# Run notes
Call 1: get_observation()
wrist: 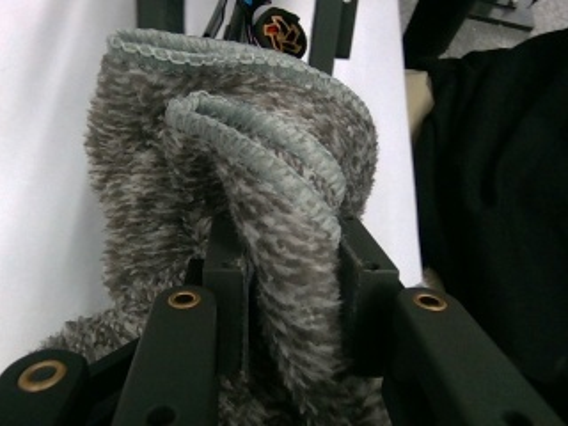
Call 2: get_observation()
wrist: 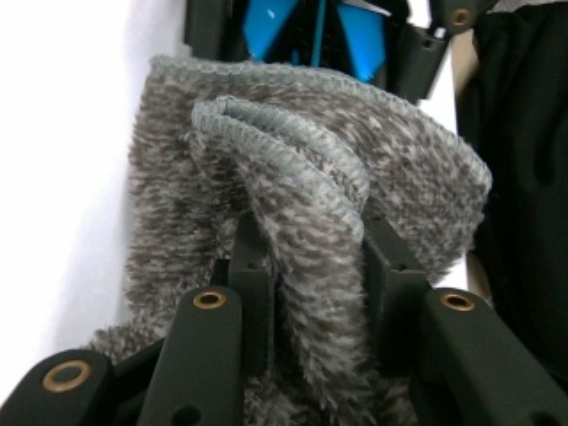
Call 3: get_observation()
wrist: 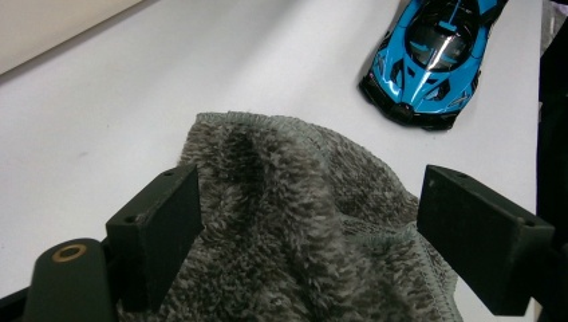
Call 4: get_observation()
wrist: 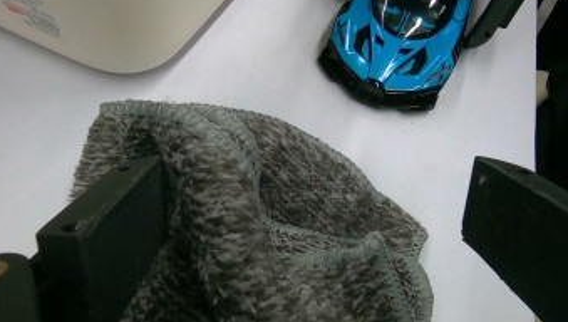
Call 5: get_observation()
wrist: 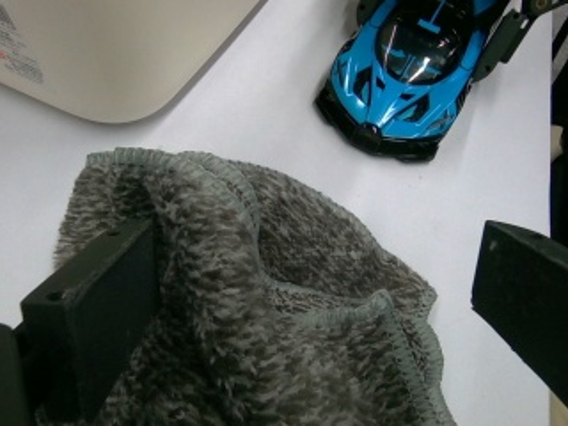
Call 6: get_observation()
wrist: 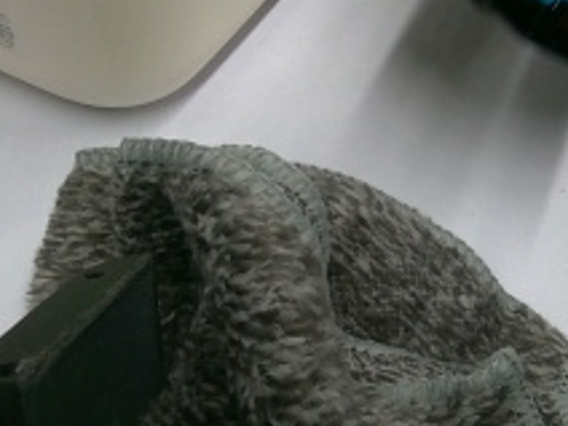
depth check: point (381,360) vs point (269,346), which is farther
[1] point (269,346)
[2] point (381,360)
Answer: [2] point (381,360)
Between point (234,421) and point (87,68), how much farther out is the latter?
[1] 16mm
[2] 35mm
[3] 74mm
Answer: [3] 74mm
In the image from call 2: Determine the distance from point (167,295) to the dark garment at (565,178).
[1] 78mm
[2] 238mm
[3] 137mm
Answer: [2] 238mm
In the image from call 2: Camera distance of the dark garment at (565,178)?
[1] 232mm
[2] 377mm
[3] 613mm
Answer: [1] 232mm
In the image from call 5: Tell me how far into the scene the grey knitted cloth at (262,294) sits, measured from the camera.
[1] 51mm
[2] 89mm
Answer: [2] 89mm
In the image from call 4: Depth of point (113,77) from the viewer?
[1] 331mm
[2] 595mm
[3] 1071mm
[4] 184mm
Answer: [4] 184mm
